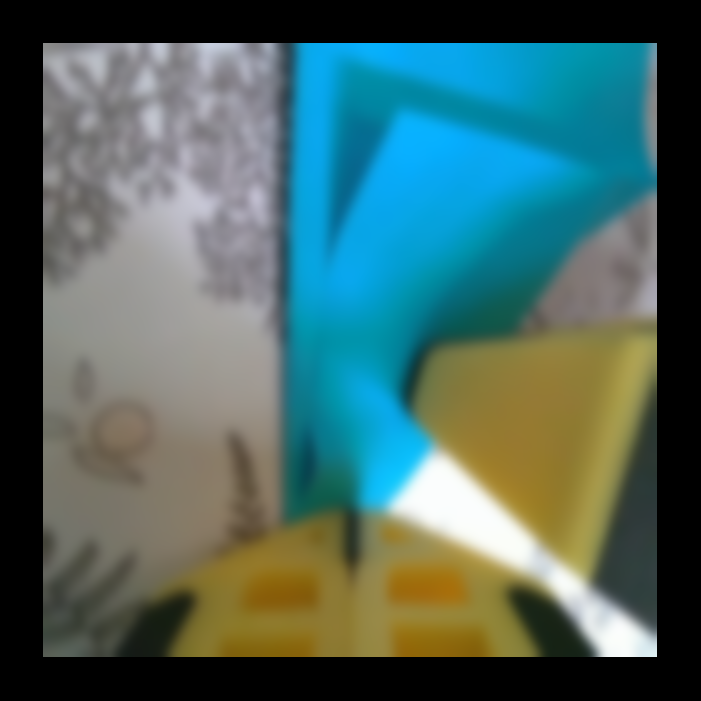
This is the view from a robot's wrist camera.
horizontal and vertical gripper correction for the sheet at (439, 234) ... Right by 0.6 inches, then up by 2.0 inches.
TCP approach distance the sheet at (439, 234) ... 0.8 inches.
